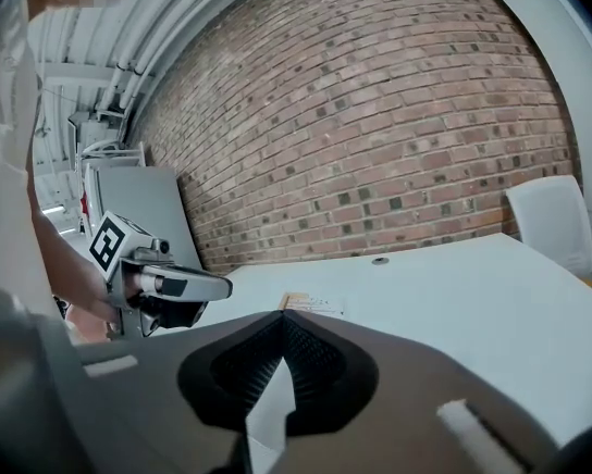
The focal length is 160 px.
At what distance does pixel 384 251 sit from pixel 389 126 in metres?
0.46

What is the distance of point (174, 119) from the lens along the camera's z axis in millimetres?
874

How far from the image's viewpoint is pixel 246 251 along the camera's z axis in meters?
0.90

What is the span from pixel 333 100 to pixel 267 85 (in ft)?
1.09

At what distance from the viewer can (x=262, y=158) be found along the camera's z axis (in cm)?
69.2

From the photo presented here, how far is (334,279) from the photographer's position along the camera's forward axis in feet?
1.65

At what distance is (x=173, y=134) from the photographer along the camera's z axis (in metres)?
0.92

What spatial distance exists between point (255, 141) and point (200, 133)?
455mm

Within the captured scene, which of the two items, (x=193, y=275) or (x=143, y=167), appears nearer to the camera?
(x=193, y=275)

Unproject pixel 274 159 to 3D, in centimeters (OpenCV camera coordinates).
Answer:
(-9.1, -34.3, 67.1)

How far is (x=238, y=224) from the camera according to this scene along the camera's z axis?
0.86 metres

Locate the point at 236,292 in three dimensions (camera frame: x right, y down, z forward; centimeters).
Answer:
(-22.5, 21.7, 58.7)

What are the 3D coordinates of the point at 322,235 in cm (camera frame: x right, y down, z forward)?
(11.2, -0.7, 68.2)

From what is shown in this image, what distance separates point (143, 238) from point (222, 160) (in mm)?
776

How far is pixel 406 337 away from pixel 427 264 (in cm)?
27.8

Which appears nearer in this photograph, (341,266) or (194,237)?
(341,266)

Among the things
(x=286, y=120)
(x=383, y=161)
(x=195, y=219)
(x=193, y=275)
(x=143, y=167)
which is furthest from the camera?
(x=195, y=219)

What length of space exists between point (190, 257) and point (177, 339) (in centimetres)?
112.2

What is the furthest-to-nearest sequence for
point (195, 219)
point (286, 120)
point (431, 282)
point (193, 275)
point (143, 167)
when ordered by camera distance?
point (195, 219), point (143, 167), point (286, 120), point (431, 282), point (193, 275)

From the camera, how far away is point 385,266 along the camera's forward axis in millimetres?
478

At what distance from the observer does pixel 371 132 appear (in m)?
0.49

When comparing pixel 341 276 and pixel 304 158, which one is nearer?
pixel 341 276

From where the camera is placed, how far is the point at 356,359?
5.3 cm
